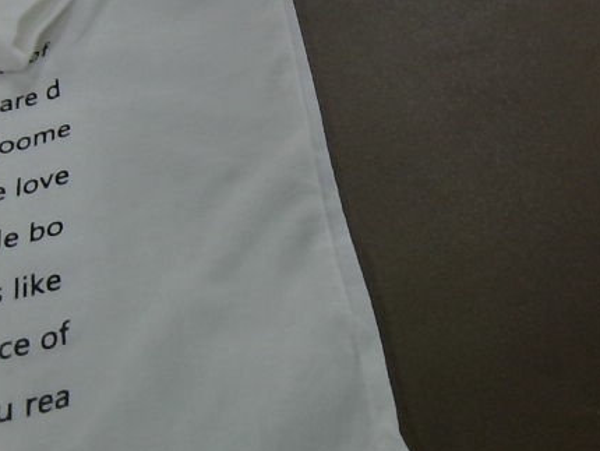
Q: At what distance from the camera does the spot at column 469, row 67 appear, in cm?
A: 23.9 centimetres.
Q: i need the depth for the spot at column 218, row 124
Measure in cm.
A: 25.2 centimetres.
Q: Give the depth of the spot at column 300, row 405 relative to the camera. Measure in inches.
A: 7.7 inches.
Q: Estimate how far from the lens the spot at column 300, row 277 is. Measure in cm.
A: 21.5 centimetres.
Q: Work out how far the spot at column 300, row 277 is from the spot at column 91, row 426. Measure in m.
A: 0.084 metres.
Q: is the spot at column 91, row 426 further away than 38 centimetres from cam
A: No.
